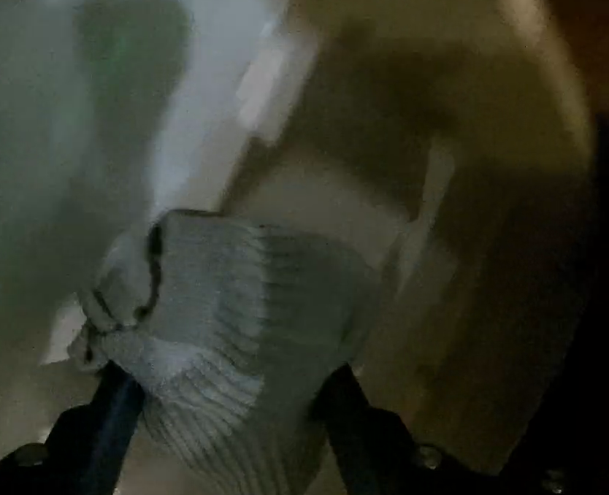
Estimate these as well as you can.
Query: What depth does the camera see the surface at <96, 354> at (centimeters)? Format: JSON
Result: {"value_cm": 11.6}
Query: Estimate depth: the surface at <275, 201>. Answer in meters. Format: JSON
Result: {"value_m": 0.149}
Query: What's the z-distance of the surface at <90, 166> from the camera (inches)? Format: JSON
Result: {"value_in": 4.2}
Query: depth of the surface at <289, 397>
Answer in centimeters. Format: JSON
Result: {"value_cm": 10.8}
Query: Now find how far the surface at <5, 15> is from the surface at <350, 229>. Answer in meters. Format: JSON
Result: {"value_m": 0.139}
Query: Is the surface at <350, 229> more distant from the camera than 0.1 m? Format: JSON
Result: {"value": true}
